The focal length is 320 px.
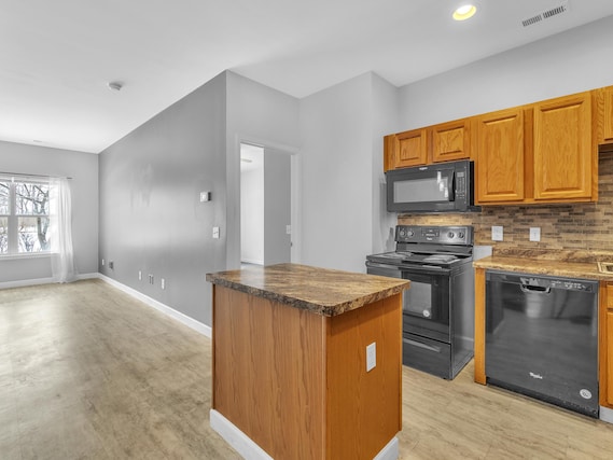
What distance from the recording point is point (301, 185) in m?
3.77

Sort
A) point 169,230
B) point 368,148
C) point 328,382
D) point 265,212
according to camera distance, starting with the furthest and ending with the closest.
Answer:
1. point 265,212
2. point 169,230
3. point 368,148
4. point 328,382

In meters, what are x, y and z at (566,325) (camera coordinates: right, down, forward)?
(1.63, 0.60, 2.00)

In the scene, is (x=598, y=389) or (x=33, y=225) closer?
(x=598, y=389)

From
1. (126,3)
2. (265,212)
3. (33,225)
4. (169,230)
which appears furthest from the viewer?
(33,225)

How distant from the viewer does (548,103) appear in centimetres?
223

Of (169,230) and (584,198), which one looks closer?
(584,198)

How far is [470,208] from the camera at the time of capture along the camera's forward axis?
2638mm

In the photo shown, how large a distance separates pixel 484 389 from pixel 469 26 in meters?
2.69

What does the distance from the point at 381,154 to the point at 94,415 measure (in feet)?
10.1

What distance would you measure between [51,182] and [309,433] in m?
7.10

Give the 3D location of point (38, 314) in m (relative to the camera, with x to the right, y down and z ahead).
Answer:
(-3.53, 1.10, 4.24)

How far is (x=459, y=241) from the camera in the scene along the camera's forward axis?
293cm

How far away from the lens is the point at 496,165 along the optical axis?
249 cm

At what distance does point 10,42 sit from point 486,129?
13.0 feet

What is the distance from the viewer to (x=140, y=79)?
3.34m

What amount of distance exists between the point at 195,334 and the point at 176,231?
4.37 feet

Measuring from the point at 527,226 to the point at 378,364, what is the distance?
199cm

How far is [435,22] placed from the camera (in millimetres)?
2368

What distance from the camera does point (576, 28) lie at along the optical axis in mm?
2411

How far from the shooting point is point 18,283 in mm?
5899

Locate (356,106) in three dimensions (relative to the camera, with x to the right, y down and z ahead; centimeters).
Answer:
(50, -125, 323)
